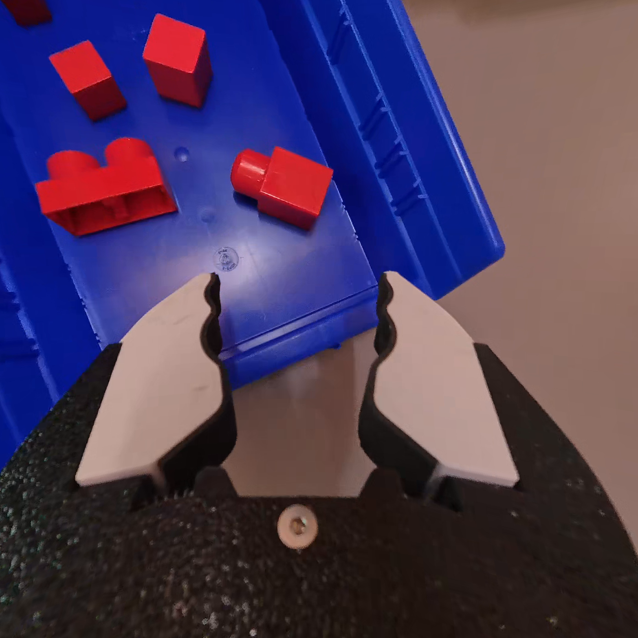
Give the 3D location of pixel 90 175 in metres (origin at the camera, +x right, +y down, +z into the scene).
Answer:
(-0.125, -0.079, 0.166)

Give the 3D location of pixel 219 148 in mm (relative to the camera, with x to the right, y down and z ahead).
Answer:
(-69, -117, 212)

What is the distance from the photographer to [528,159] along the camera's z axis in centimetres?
26.6

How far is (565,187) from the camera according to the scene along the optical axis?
0.892ft

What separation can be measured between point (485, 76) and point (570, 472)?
30.7 cm

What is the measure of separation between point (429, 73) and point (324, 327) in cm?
12.3

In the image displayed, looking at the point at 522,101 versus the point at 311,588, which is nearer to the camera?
the point at 311,588

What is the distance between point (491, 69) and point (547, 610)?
0.338 metres

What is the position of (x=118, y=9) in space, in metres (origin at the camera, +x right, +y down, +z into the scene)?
(-0.135, -0.208, 0.199)

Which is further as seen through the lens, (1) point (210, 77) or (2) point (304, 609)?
(1) point (210, 77)

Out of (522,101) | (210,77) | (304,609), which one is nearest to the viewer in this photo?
(304,609)

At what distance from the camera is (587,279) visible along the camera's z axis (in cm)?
27.4

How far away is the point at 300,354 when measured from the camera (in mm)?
175

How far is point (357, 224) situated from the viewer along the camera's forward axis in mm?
227

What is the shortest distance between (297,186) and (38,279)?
0.149 metres

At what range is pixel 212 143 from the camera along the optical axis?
21.1cm

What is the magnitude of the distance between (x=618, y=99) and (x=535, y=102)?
8.1 centimetres

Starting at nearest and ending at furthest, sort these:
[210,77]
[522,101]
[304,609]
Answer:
[304,609], [210,77], [522,101]

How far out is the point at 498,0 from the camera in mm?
263

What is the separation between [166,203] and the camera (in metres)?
0.199

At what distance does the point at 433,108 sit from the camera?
0.136 metres

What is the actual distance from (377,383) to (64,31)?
11.53 inches

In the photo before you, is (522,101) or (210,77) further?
(522,101)
